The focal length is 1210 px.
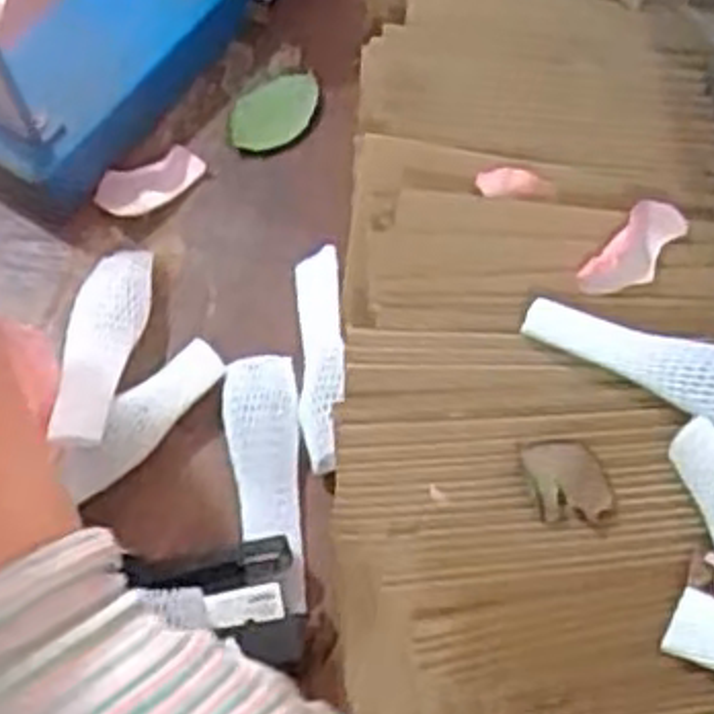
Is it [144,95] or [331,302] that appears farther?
[144,95]

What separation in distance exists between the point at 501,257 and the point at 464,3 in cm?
12.4

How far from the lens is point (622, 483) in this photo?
1.338 ft

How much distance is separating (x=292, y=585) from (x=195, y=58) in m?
0.26

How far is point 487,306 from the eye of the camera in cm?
44.4

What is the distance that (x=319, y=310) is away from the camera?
1.646ft

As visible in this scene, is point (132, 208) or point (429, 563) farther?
point (132, 208)

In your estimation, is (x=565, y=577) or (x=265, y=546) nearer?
(x=565, y=577)

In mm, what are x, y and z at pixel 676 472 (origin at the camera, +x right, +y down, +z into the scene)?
(110, 40, 409)

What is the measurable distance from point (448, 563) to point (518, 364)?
7.9 centimetres

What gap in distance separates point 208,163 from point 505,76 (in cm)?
14.0

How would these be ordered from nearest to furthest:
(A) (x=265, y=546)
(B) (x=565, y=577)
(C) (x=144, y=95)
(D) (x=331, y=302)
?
(B) (x=565, y=577), (A) (x=265, y=546), (D) (x=331, y=302), (C) (x=144, y=95)

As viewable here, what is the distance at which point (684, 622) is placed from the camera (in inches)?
14.97

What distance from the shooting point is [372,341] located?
0.44 meters

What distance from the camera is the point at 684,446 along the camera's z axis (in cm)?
40.0

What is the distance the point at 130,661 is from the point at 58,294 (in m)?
0.26

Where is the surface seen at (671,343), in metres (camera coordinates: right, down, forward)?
(0.109, -0.005, 0.413)

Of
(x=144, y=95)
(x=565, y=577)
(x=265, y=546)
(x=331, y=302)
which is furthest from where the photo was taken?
(x=144, y=95)

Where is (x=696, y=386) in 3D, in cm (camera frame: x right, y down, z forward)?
(11.6, 1.0, 40.3)

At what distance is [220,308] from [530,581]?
0.19 meters

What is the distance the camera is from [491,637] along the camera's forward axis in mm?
388

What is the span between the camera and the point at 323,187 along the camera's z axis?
1.790ft

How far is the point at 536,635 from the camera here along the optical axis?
0.39 m
